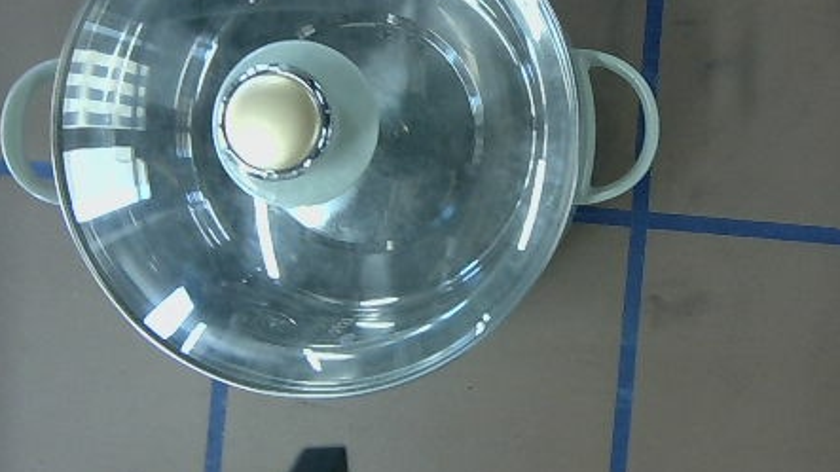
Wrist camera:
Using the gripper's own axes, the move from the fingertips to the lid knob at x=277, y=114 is 11.4cm left, 5.0cm up and 17.8cm forward.
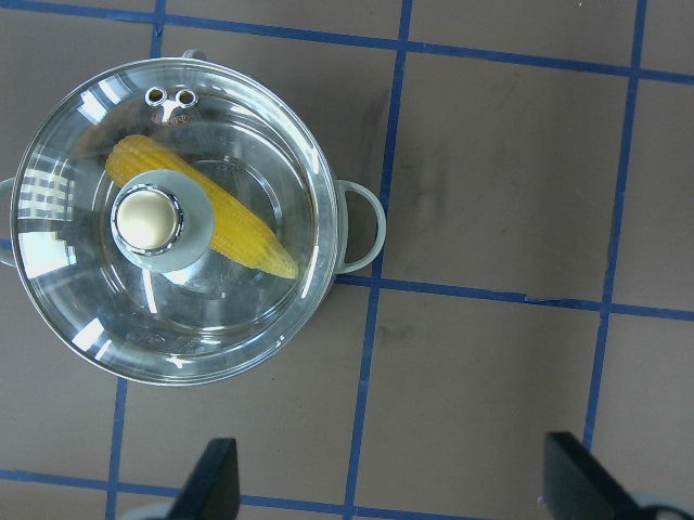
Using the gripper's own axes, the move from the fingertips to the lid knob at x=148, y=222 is 13.5cm left, 6.8cm up and 15.2cm forward.
